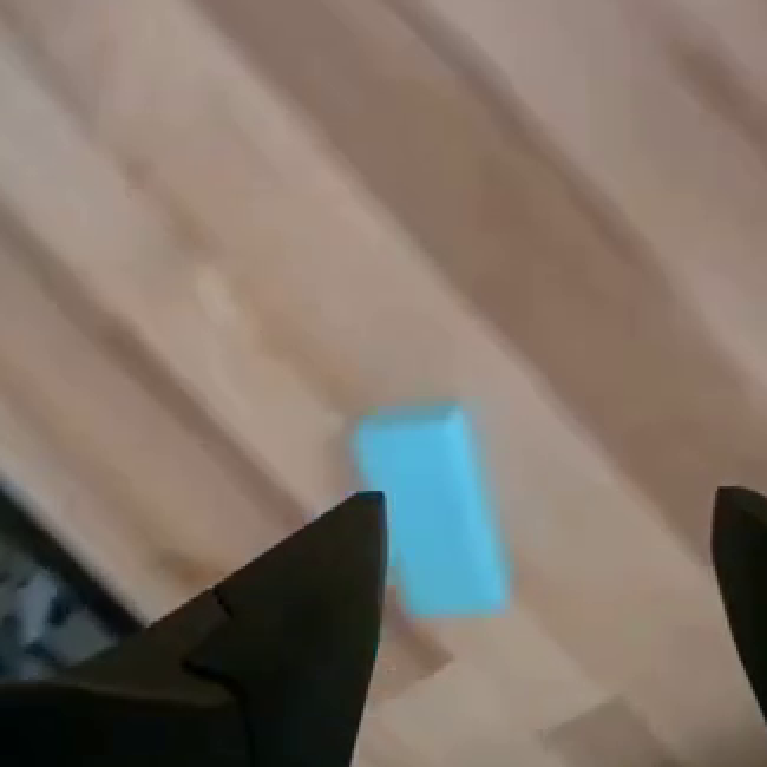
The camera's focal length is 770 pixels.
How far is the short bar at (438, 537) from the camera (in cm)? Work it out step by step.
Physical span ~ 6.7 cm
Endpoints: (405, 407), (459, 617)
Span in the image = sqrt((459 - 405)**2 + (617 - 407)**2) = 217 px
Distance = focal length * physical span / span in the image = 770 * 6.7 / 217 = 23.8 cm
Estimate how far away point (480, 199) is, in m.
0.191
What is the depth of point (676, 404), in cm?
19.6
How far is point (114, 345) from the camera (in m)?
0.240
